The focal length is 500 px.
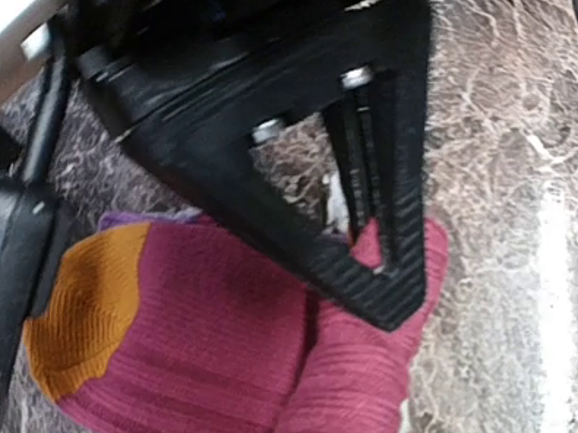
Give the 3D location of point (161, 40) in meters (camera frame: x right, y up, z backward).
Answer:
(-0.021, 0.028, -0.076)

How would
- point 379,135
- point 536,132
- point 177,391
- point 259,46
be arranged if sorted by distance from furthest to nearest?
1. point 536,132
2. point 177,391
3. point 379,135
4. point 259,46

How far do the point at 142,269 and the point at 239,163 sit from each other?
0.083 m

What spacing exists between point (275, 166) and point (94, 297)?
0.078 meters

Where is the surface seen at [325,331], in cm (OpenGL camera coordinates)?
(0.9, -2.8, -12.0)

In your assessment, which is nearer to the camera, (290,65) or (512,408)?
(290,65)

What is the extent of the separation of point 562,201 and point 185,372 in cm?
13.3

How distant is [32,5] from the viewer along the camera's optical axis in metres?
0.065

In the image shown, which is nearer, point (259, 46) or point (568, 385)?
point (259, 46)

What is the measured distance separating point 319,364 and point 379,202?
1.61 inches

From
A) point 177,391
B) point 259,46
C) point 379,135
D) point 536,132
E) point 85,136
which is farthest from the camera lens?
point 85,136

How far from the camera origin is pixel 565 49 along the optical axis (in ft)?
0.577

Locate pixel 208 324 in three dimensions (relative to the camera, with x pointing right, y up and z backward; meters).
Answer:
(-0.024, -0.032, -0.146)

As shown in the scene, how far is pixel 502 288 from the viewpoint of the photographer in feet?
0.473

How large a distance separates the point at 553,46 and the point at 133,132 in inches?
6.86

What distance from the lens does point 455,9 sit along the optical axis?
19.5 centimetres

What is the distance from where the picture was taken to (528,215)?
0.152 m

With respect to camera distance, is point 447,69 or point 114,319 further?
point 447,69

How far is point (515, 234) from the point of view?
5.91 inches

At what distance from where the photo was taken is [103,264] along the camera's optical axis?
15.8 cm

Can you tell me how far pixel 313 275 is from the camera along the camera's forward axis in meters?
0.108

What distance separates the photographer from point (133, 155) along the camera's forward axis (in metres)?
0.083

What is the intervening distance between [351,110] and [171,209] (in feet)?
0.306
